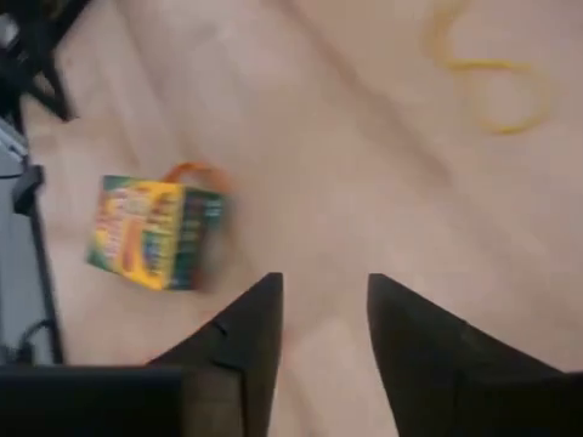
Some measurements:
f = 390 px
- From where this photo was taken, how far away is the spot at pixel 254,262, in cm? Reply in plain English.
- About 25.9 centimetres from the camera.
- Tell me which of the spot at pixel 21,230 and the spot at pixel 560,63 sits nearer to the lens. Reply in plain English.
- It's the spot at pixel 560,63.
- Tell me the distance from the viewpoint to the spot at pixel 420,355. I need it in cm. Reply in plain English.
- 7.1 centimetres or so.
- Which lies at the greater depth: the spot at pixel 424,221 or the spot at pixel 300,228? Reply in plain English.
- The spot at pixel 300,228.
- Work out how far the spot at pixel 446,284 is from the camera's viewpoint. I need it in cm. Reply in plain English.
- 19.2 centimetres, roughly.
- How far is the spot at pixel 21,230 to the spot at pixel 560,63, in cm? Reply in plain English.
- My estimate is 51.6 centimetres.
